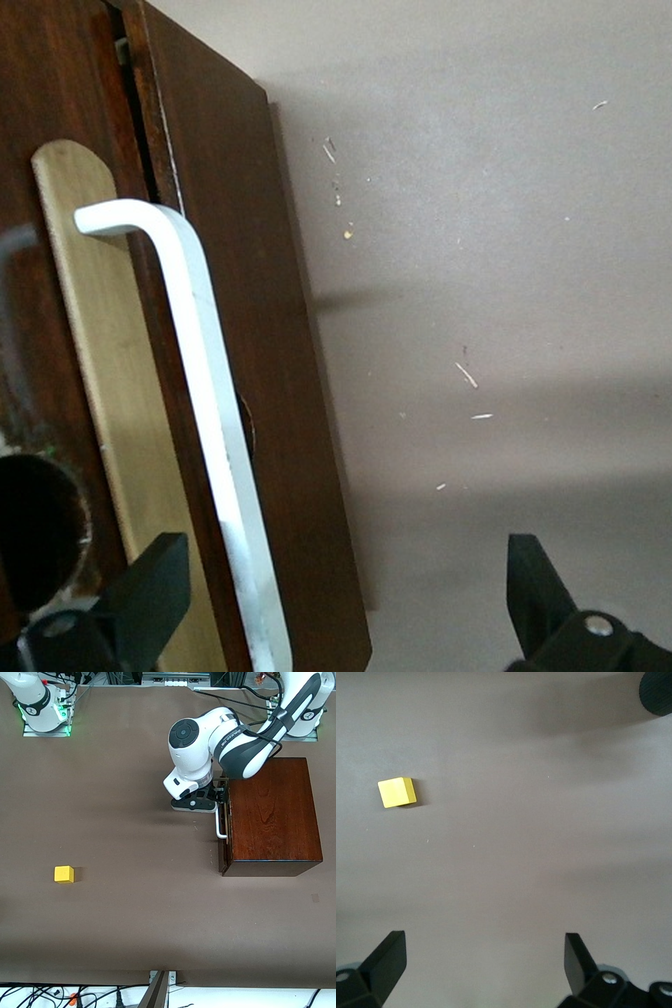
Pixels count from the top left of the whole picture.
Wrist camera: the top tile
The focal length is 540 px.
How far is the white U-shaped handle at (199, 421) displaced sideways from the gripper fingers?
42 mm to the left
